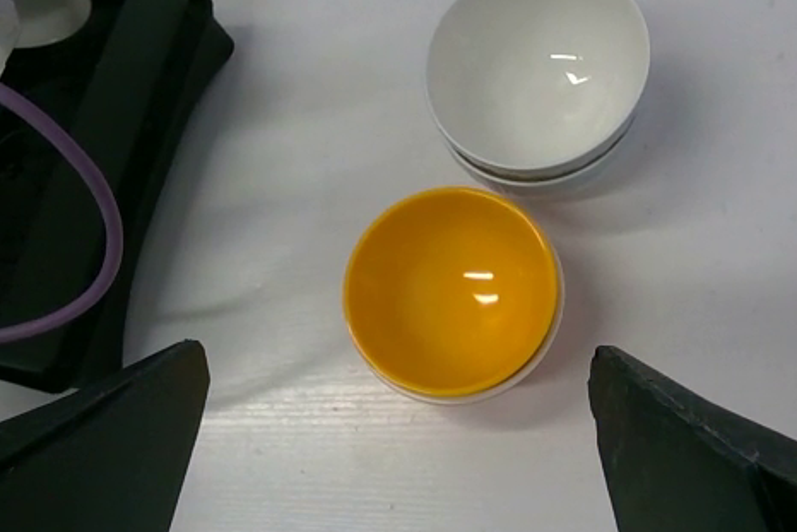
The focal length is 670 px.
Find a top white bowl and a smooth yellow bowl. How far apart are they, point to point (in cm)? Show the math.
Top white bowl: pixel (537, 62), depth ~ 36.7 cm
Smooth yellow bowl: pixel (450, 288), depth ~ 38.3 cm
Difference in the image plane ~ 13.2 cm
Depth difference = 38.3 - 36.7 = 1.6 cm
Distance = sqrt(difference in the image plane**2 + depth difference**2) = sqrt(13.2**2 + 1.6**2) = 13.3 cm
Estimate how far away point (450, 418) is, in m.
0.39
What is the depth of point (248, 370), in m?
0.43
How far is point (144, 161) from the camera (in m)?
0.45
